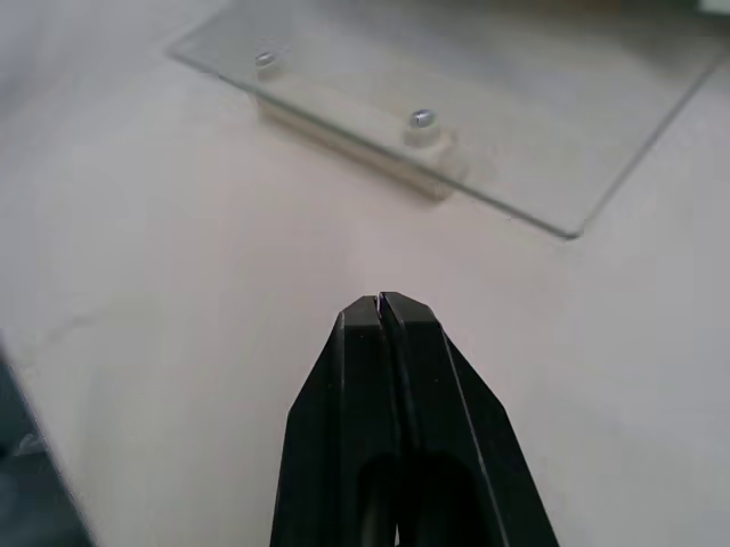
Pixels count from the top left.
Q: Report the point-to-point distance between the surface at (71,409) and the surface at (429,413). A rough figure will do.
A: approx. 16 centimetres
Q: distance camera the surface at (143,480)
A rough figure will do.
A: approx. 14 centimetres
Q: whether the surface at (365,192) is farther from the viewer than the surface at (429,413)
A: yes
Q: How far does the surface at (443,205) sit from the surface at (365,192)? A rough figure will do.
A: approx. 3 centimetres
